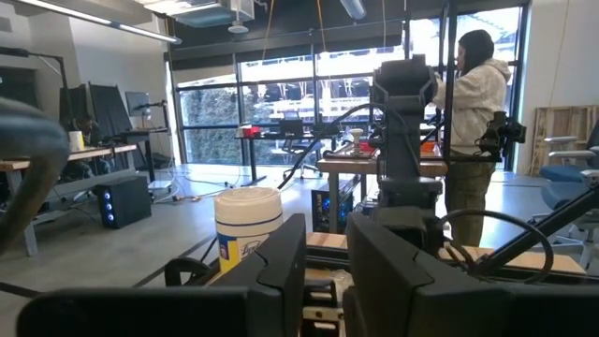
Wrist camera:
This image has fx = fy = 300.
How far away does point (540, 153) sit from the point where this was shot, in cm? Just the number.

427.5

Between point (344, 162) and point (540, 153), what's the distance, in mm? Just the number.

3914

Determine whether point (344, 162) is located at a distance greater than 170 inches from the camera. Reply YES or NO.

NO.

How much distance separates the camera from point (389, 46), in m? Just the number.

4.438

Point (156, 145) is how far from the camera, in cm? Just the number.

468.5

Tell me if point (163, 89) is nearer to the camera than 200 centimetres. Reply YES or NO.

NO.

